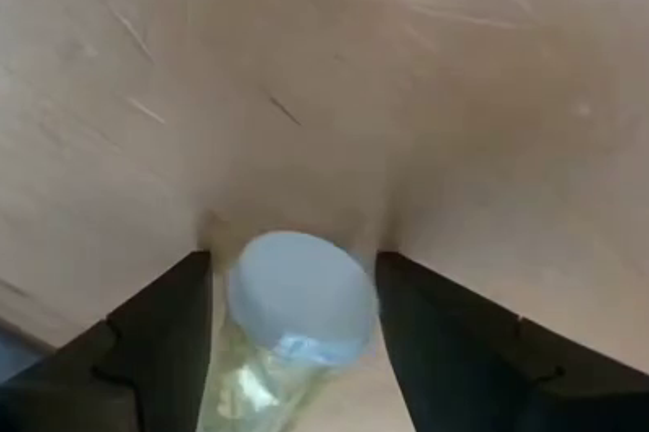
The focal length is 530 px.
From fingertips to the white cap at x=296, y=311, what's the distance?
0.013 m

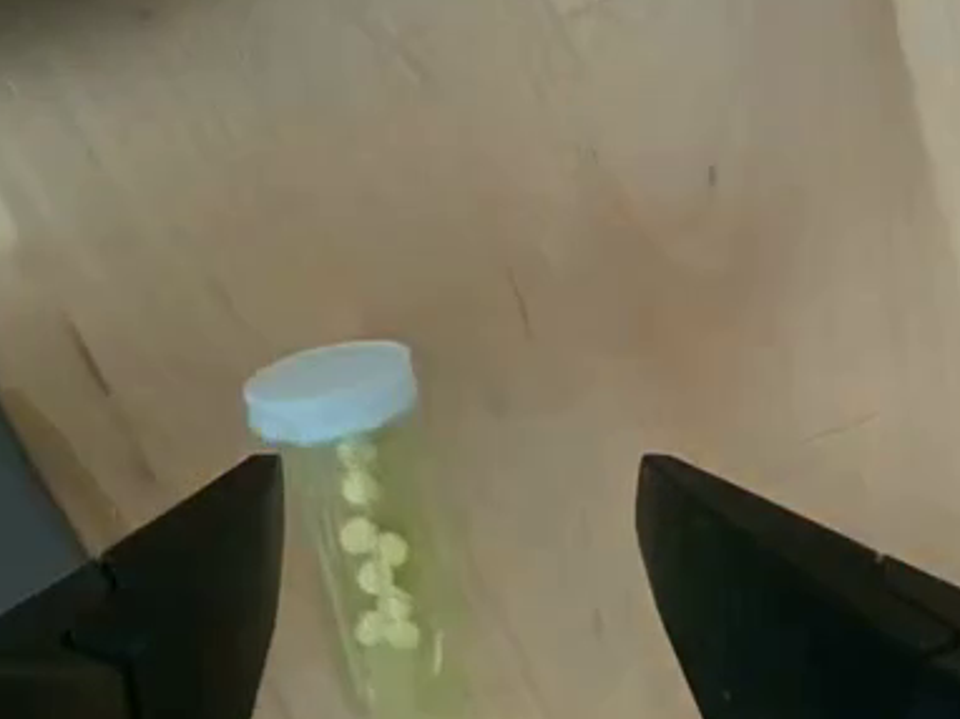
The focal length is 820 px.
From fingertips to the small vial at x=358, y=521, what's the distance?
0.045 m

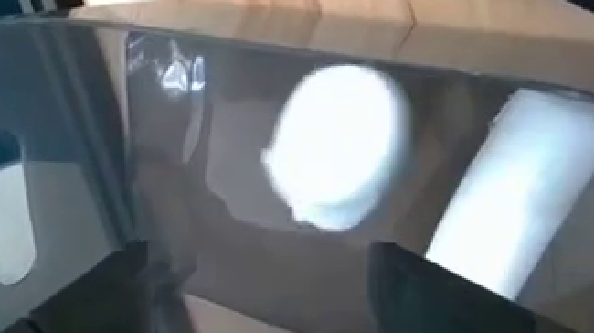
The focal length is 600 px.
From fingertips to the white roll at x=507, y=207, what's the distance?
0.087 m

